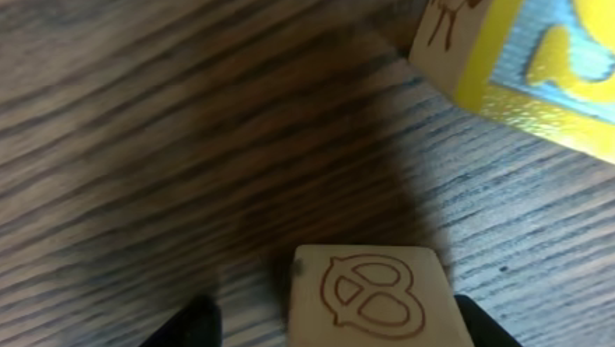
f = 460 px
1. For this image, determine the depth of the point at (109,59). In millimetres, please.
The point at (109,59) sits about 85 mm away.
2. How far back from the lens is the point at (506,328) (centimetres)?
It's about 10.3 cm away.
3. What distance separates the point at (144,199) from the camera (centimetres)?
Depth: 9.5 cm.
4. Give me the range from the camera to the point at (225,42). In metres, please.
0.082 m, roughly.
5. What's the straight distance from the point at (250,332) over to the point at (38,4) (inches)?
Roughly 3.1 in in a straight line.
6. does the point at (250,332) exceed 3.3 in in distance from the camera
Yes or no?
yes
